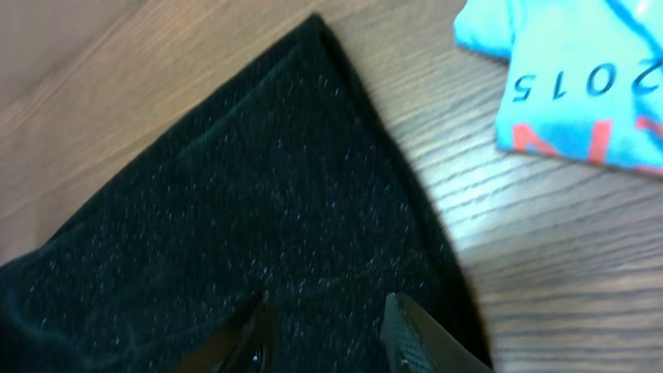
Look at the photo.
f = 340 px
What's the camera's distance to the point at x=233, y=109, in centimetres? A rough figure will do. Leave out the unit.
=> 30
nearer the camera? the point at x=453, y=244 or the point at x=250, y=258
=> point at x=453, y=244
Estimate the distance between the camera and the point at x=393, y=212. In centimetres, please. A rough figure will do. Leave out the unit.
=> 22
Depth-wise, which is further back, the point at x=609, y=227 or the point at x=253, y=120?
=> point at x=253, y=120
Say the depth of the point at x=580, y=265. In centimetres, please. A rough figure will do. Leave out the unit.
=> 18
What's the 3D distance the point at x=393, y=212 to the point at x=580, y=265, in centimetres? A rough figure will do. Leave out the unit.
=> 11
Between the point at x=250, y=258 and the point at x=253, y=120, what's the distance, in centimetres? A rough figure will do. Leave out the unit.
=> 11
